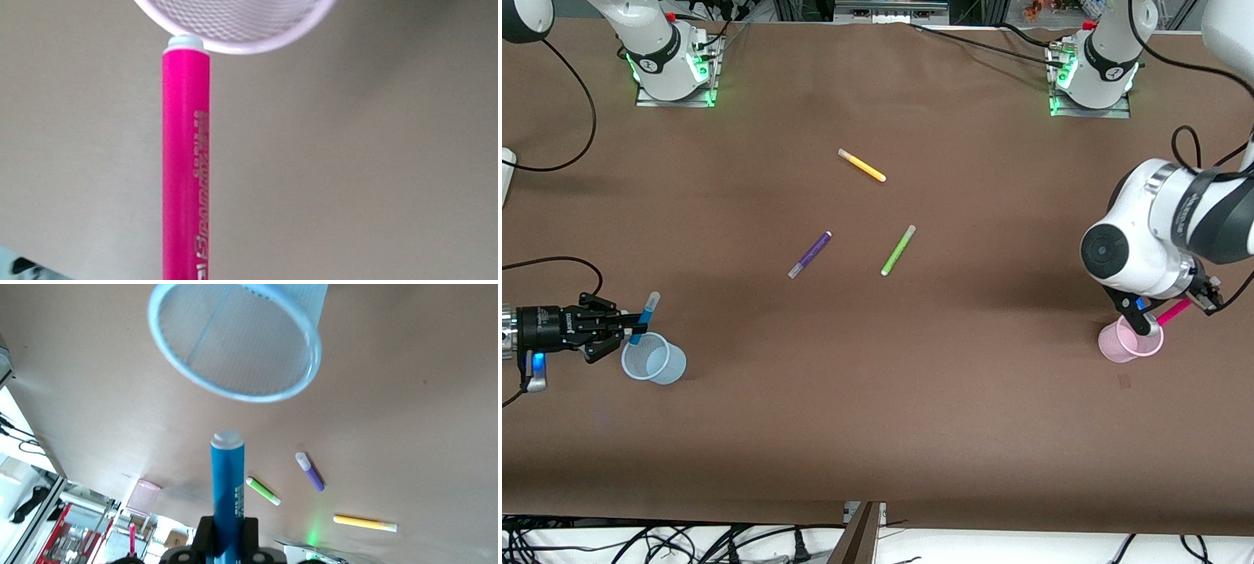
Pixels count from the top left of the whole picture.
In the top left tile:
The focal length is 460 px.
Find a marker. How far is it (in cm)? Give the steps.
Position in the image: (187, 197)
Endpoints: (162, 244), (208, 244)
Size in pixels = 208 - 162 = 46 px
Real size ~ 1.4 cm
Depth = focal length * real size / size in pixels = 460 * 1.4 / 46 = 14.0 cm
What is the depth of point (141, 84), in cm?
34.3
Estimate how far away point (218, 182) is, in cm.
41.9
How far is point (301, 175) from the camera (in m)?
0.38
